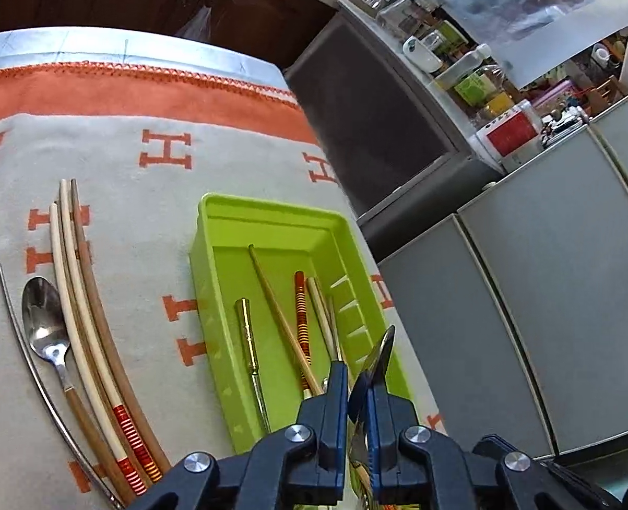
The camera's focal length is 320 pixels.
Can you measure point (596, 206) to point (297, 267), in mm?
499 mm.
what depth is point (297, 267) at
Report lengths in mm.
253 mm.
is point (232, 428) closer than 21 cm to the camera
Yes.
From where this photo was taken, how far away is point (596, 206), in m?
0.375 m.
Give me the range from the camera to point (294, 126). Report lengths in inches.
14.4 in.
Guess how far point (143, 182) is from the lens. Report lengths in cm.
20.9 cm.
